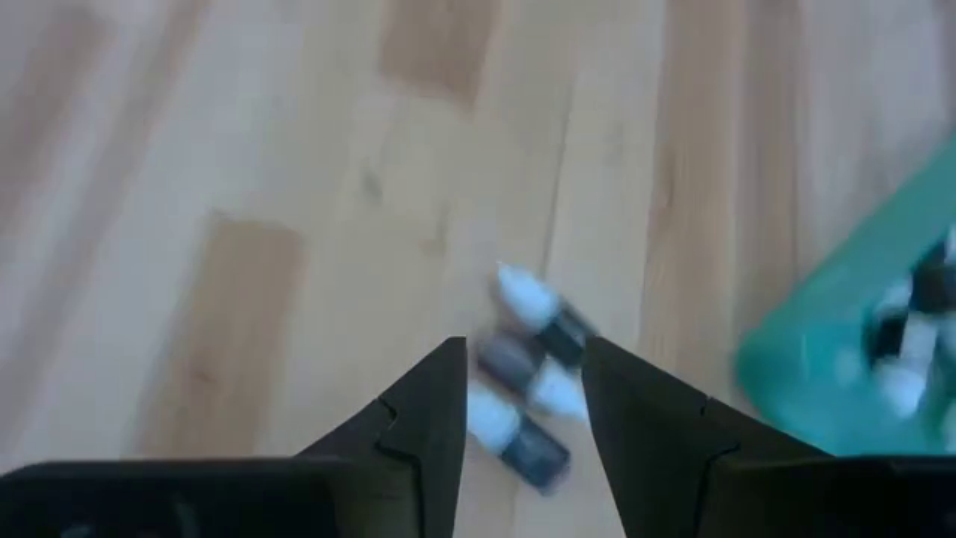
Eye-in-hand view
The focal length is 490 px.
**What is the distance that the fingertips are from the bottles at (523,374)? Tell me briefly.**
It measures 7.1 centimeters.

